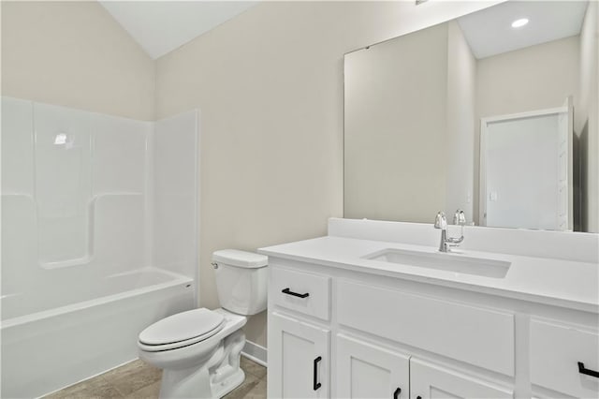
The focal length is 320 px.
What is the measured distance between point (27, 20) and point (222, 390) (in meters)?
2.80

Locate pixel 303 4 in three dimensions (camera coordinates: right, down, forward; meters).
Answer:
(0.02, -1.13, 1.86)

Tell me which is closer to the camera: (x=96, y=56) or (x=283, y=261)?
(x=283, y=261)

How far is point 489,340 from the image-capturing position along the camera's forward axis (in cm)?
79

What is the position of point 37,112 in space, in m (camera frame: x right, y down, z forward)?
(-1.85, -0.61, 2.27)

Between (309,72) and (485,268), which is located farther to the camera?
(309,72)

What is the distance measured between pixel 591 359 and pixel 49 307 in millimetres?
2917

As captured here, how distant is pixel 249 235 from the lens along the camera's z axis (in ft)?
7.09

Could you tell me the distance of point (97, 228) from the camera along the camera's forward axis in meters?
2.56

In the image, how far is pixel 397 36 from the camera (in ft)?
4.98

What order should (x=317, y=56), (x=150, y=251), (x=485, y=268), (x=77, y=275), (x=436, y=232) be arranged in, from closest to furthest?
(x=485, y=268) < (x=436, y=232) < (x=317, y=56) < (x=77, y=275) < (x=150, y=251)

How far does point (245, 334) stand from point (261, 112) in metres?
1.50

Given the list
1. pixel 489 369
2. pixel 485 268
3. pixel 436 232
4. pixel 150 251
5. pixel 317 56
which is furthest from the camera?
pixel 150 251

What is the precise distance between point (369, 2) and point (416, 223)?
3.67 feet

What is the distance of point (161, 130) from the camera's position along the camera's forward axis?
9.29ft

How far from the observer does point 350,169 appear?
1.68m

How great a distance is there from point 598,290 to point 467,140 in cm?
76

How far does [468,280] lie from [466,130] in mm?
769

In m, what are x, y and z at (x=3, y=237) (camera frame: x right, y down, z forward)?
(-1.95, 0.25, 2.12)

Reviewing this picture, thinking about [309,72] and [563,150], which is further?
[309,72]

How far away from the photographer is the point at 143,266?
2.84 m

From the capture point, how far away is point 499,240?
1241 mm

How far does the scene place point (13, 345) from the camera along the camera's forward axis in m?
1.64
